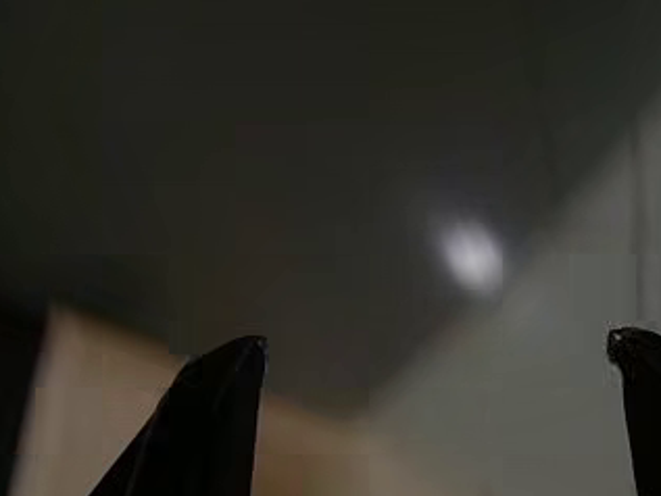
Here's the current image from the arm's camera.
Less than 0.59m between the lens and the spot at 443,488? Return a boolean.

False

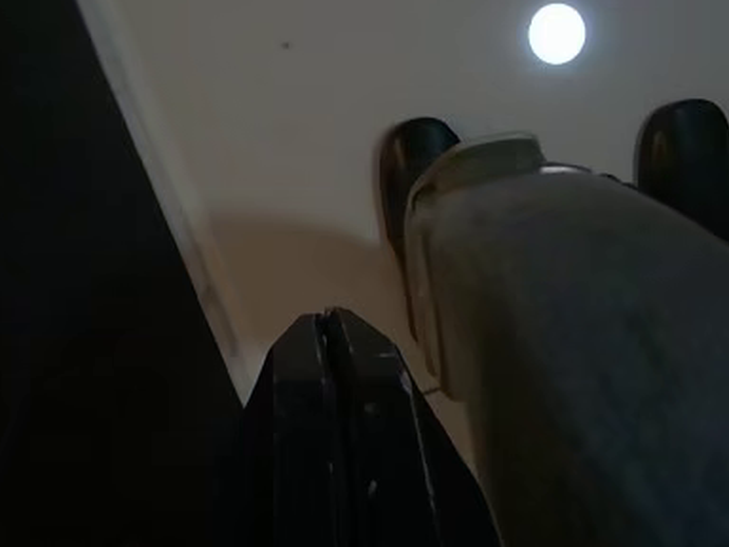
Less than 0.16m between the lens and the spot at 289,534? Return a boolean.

True

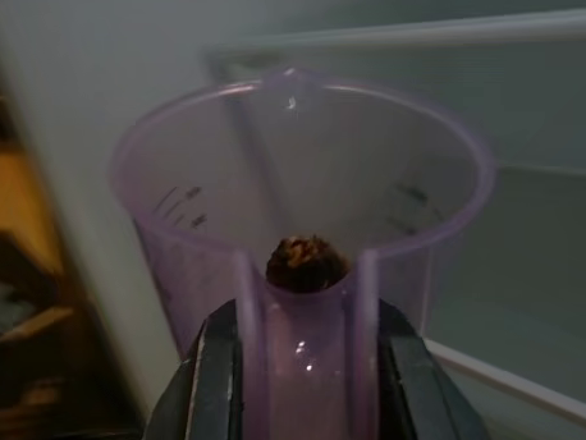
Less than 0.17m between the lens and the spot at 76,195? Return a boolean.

False

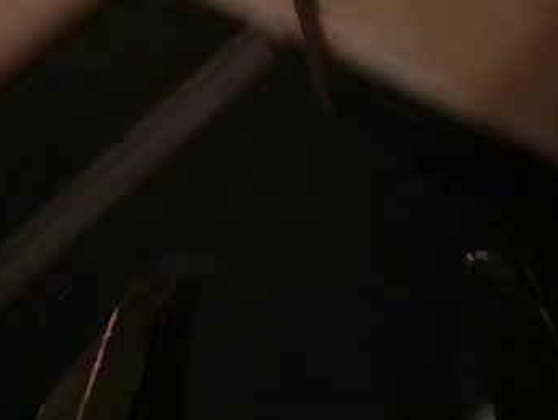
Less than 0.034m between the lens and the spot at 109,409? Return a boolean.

False

